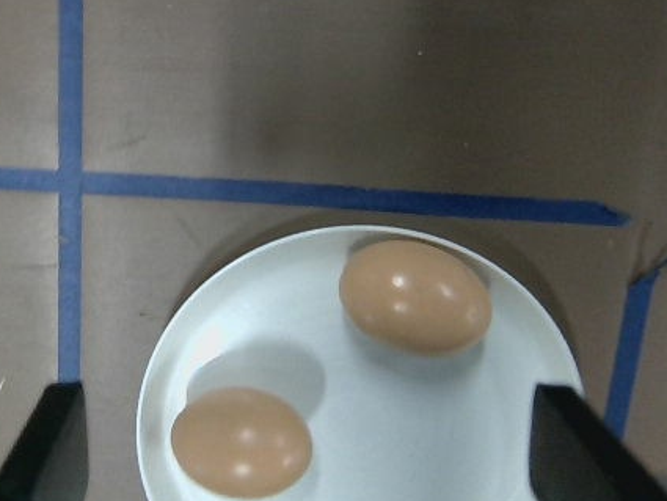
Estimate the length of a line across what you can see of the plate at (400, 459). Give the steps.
Physical size ~ 17.5 cm
Edge pixels: (142, 384), (581, 384)
Size in pixels = 581 - 142 = 439 px
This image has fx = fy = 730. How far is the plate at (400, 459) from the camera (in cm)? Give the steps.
Distance from the camera = focal length * physical size / size in pixels = 730 * 17.5 / 439 = 29.1 cm
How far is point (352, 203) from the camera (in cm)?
29.6
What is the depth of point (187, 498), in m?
0.316
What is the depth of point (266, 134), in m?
0.293
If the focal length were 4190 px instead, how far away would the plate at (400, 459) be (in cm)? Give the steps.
Distance from the camera = focal length * physical size / size in pixels = 4190 * 17.5 / 439 = 167.0 cm
